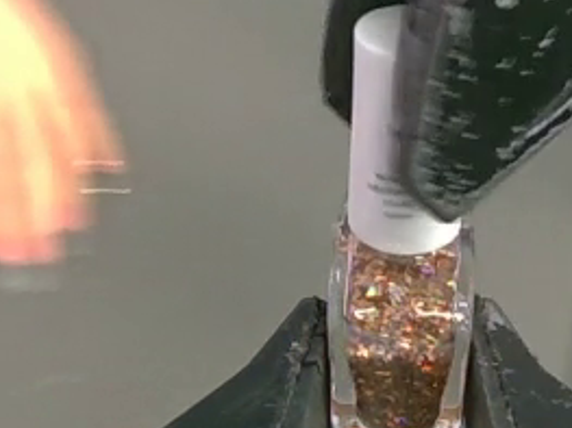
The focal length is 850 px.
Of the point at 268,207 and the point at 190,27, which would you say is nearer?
the point at 268,207

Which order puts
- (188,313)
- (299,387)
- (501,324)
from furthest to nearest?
1. (188,313)
2. (501,324)
3. (299,387)

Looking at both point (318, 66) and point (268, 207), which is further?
point (318, 66)

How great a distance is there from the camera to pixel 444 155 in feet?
0.333

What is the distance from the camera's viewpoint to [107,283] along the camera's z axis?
40.0 cm

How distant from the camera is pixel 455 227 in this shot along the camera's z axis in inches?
4.59

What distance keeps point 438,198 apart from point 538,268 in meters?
0.326

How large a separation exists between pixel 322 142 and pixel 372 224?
33.5cm

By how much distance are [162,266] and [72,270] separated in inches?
1.56

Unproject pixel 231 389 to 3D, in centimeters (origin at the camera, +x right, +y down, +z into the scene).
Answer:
(-0.6, 2.1, 10.5)

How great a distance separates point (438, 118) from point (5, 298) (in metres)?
0.331

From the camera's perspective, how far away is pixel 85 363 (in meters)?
0.380

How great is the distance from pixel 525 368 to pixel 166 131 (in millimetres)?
355

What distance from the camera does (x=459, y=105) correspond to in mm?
97

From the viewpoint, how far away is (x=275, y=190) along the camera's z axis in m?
0.430

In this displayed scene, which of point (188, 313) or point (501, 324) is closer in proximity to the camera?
point (501, 324)

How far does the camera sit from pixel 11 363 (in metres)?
0.378

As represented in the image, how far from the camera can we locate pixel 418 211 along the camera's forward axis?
0.367ft

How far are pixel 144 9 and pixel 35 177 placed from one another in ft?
0.429

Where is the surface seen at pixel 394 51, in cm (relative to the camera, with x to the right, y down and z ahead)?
(1.3, -1.9, 10.0)

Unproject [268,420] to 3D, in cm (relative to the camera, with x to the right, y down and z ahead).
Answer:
(-0.2, 2.3, 9.4)

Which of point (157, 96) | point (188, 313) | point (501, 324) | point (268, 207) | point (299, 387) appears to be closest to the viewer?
point (299, 387)

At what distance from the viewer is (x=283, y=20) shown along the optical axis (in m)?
0.490
